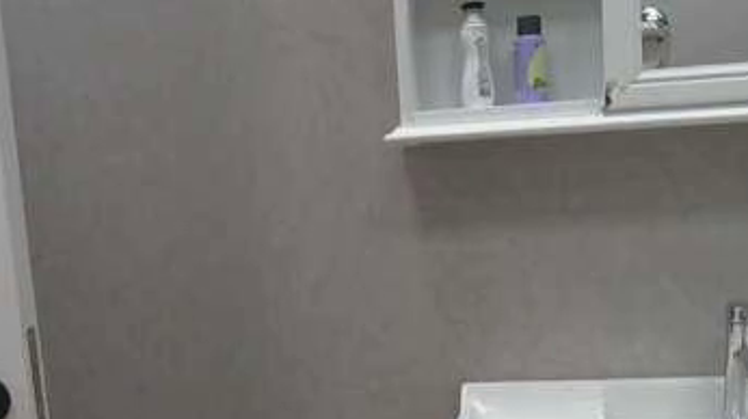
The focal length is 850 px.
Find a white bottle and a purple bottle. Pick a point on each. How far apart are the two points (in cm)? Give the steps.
White bottle: pixel (478, 89), depth ≈ 115.8 cm
Purple bottle: pixel (532, 52), depth ≈ 113.6 cm
Gap across the image ≈ 8.4 cm
Depth gap = 115.8 - 113.6 = 2.2 cm
Distance = √(gap across the image² + depth gap²) = √(8.4² + 2.2²) = 8.7 cm
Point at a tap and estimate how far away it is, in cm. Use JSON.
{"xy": [742, 376], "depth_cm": 114.6}
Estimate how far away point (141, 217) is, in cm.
134.7
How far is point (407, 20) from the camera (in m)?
1.139
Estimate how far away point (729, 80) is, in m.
1.057
